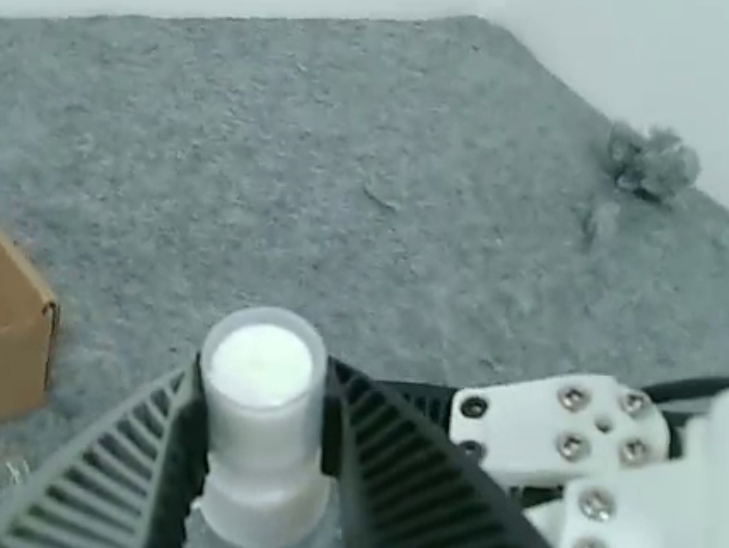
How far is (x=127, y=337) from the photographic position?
12.05 inches

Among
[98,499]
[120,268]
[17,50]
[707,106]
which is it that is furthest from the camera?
[707,106]

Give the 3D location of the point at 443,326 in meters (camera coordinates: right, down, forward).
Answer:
(0.038, 0.026, 0.378)

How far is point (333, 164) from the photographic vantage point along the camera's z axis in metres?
0.446

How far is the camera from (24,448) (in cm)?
26.2

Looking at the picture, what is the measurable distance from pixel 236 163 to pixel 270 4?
23.9cm

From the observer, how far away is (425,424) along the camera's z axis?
108 millimetres

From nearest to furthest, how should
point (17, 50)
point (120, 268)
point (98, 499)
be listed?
point (98, 499), point (120, 268), point (17, 50)

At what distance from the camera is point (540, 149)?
554 millimetres

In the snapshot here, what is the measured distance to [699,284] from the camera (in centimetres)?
49.1

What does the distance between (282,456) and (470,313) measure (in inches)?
10.91

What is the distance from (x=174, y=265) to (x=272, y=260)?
0.049 m

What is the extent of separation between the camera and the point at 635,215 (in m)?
0.525

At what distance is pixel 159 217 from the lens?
0.362 m

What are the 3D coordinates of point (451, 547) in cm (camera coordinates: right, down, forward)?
(1.0, 3.0, 8.7)

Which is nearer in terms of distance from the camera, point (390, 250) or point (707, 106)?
point (390, 250)

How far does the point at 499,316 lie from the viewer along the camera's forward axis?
40.1 cm

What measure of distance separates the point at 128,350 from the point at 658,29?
0.529m

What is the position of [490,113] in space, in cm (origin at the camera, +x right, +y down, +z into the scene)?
(9.2, -11.7, 56.7)

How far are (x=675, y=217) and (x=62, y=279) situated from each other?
404 millimetres

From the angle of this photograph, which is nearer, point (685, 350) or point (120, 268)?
point (120, 268)

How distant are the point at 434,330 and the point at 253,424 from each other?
0.261 m

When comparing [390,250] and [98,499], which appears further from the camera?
[390,250]
